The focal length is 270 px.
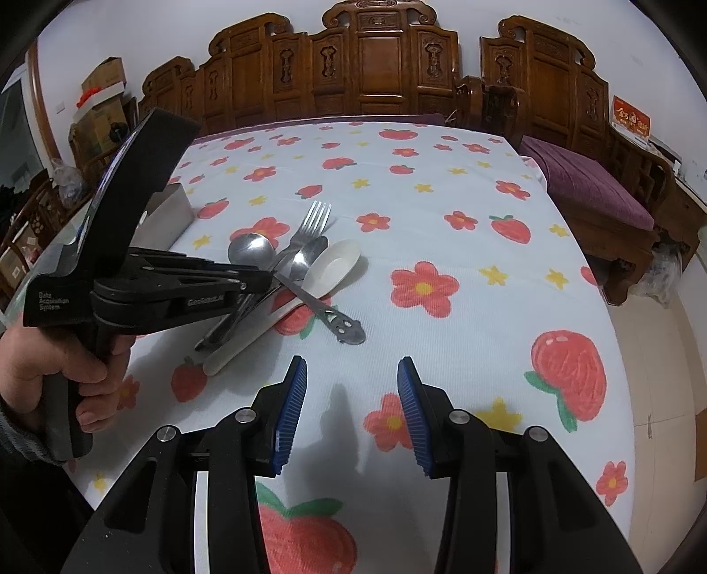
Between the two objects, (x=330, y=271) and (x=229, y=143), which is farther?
(x=229, y=143)

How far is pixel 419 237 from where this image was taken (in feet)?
0.831

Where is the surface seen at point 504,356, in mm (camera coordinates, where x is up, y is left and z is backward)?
(-41, -107, -167)

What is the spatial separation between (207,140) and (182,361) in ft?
4.712

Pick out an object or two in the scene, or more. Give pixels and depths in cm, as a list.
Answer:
- fork [309, 225]: 26.7 cm

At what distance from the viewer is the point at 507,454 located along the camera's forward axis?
2.40 inches

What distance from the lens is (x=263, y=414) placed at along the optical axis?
7.7 cm

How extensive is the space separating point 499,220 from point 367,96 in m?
1.101

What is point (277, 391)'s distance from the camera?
90 mm

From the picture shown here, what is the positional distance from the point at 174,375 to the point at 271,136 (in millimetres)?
587

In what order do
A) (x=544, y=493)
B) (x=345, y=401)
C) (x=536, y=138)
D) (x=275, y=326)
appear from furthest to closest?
(x=536, y=138) > (x=275, y=326) > (x=345, y=401) > (x=544, y=493)

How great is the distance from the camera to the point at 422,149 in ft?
1.350

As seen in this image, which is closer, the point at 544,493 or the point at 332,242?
the point at 544,493

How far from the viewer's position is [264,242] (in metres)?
0.246

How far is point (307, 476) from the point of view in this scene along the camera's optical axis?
129 millimetres

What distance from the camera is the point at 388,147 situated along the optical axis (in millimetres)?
423

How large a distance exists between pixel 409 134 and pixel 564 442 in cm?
55.7

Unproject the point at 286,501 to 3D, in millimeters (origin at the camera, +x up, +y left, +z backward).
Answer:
(-116, 37, -119)
